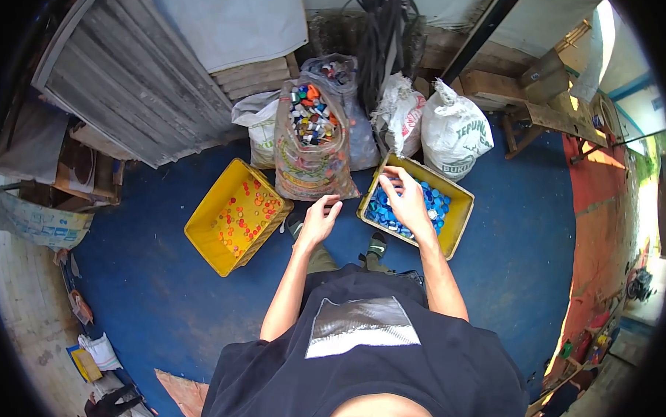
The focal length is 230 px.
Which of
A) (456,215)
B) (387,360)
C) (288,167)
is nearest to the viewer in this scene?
(387,360)

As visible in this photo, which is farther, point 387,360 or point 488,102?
point 488,102

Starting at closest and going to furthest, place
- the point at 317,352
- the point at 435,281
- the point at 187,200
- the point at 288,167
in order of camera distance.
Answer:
the point at 317,352
the point at 435,281
the point at 288,167
the point at 187,200

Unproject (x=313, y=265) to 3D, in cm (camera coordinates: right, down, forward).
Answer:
(-7.4, 21.5, 82.9)

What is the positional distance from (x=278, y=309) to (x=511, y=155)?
2.007 meters

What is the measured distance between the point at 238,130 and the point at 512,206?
7.407ft

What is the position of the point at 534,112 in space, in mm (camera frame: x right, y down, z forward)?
(1337, -624, 934)

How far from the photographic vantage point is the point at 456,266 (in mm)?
1428

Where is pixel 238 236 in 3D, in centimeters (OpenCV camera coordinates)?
(-68.2, 20.6, 153.1)

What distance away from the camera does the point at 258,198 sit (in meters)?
1.504

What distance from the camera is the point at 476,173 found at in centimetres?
144.3

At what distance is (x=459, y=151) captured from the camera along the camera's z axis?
97.2 cm

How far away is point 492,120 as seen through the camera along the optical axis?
153.3 centimetres

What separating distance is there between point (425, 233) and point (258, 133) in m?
1.047

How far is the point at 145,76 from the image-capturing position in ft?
2.089

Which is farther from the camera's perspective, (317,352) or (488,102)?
(488,102)

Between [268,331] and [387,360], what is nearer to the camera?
[387,360]

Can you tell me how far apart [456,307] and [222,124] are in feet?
5.044

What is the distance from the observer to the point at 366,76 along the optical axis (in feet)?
2.466

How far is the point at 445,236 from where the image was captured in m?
1.320

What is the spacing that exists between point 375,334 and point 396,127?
951mm

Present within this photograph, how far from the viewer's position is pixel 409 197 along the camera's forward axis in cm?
42.4

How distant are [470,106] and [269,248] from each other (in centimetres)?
153.1
